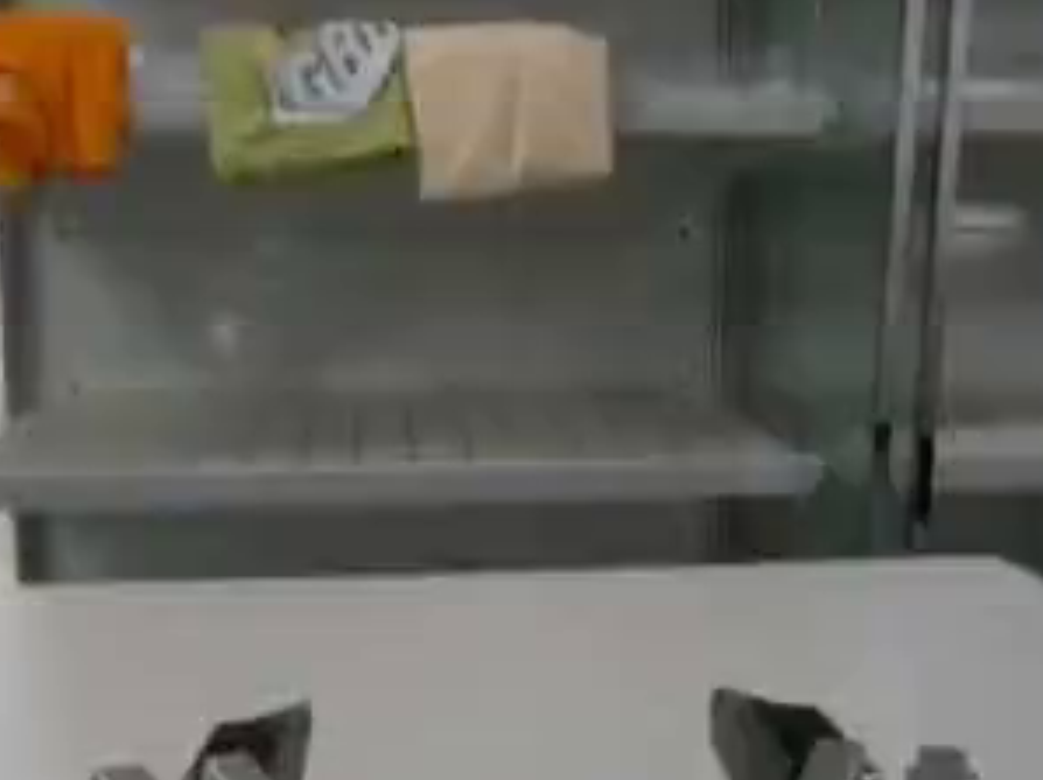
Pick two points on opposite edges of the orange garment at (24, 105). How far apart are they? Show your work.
Real span ≈ 15.4 cm
Endpoints: (24, 12), (24, 183)
Span in pixels = 183 - 12 = 171 px
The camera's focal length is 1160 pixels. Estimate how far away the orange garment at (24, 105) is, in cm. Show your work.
Depth = focal length × real span / span in pixels = 1160 × 15.4 / 171 = 104.5 cm
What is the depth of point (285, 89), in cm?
108.3
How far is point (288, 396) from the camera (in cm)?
150.0
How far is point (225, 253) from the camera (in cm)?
147.5
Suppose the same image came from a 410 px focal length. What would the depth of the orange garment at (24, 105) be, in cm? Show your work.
Depth = focal length × real span / span in pixels = 410 × 15.4 / 171 = 36.9 cm
